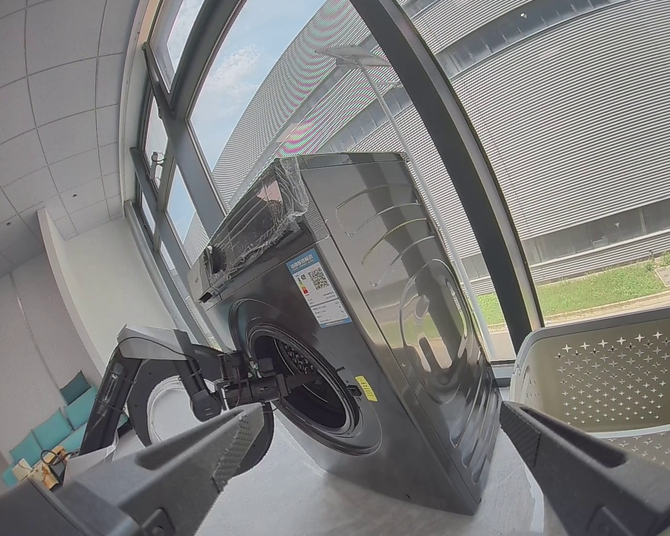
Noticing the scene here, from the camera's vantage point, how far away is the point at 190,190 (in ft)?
5.190

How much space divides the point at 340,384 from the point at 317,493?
2.111ft

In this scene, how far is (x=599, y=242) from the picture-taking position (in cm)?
44.3

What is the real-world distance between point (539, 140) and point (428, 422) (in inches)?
26.85

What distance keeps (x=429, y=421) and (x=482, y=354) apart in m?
0.344

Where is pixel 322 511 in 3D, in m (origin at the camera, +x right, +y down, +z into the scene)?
(-0.073, 0.786, 0.634)

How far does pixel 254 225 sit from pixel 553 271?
0.745 m

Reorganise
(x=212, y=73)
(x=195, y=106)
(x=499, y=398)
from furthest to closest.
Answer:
(x=195, y=106) → (x=212, y=73) → (x=499, y=398)

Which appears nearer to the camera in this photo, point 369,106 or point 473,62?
point 473,62

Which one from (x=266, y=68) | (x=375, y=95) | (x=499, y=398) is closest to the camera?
(x=499, y=398)

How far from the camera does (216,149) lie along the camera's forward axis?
150.1cm

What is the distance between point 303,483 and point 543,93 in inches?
56.83

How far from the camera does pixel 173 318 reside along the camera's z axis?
3908mm

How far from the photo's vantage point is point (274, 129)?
1.092 meters

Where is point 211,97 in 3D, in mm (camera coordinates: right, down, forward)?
(-790, -1035, 1354)

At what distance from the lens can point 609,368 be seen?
327 mm

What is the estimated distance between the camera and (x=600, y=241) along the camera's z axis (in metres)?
0.439

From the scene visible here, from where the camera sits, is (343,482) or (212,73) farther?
(212,73)

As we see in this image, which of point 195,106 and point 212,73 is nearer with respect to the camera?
point 212,73

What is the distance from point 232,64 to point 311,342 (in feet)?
4.876

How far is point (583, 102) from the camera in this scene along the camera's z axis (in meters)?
0.356

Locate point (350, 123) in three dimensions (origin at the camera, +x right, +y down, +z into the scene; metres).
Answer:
(0.041, -0.505, 0.831)

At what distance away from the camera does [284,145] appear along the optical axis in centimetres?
108.8
